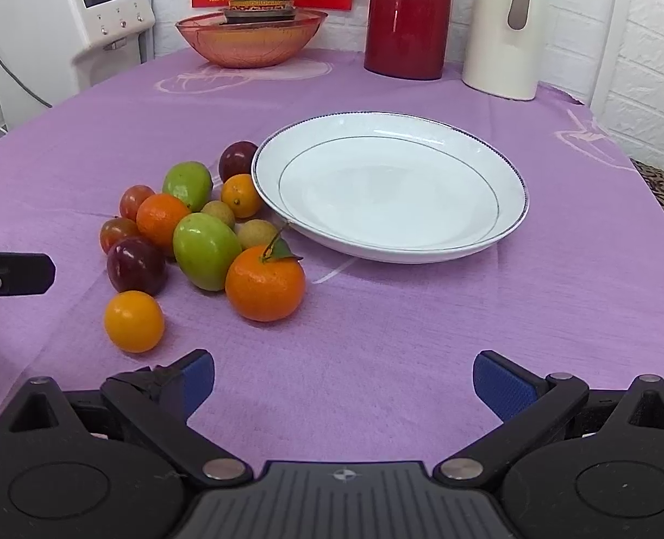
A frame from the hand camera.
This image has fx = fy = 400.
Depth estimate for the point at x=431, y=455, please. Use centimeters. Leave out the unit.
15.8

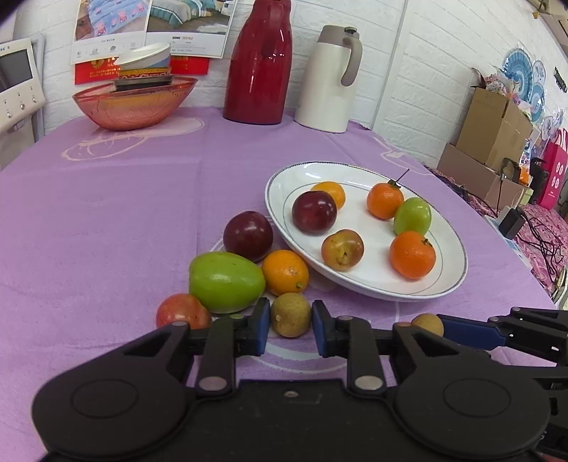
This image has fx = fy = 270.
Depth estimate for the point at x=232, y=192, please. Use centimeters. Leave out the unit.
27.1

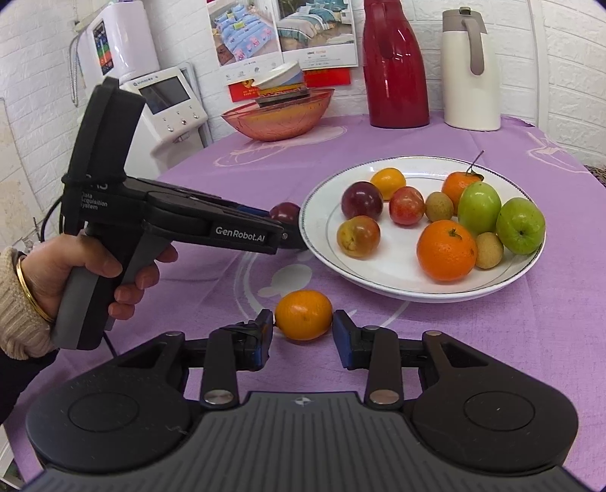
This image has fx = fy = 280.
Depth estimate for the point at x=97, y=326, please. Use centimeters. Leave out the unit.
14.5

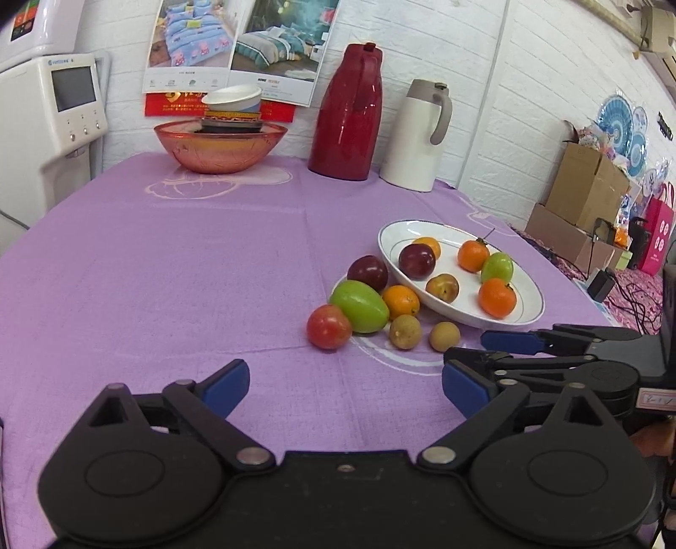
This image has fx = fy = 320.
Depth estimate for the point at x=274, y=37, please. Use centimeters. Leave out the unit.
49.4

